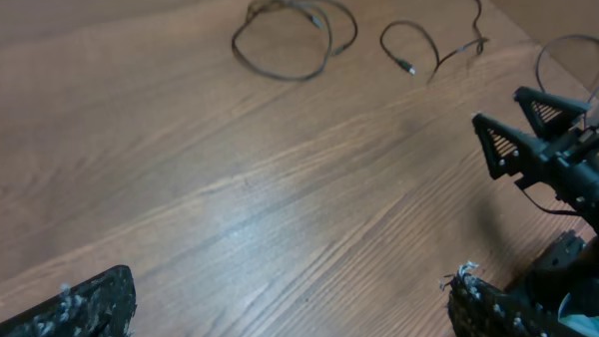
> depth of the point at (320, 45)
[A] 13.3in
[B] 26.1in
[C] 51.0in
[B]
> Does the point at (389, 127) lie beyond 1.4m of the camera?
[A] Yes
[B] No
[B]
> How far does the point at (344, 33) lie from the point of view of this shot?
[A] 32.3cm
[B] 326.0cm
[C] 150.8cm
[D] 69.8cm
[D]
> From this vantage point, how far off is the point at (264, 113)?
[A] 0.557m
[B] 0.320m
[A]
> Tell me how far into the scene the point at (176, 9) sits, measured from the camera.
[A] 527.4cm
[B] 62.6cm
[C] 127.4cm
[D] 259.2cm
[B]
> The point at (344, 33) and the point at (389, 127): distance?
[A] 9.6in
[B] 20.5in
[A]
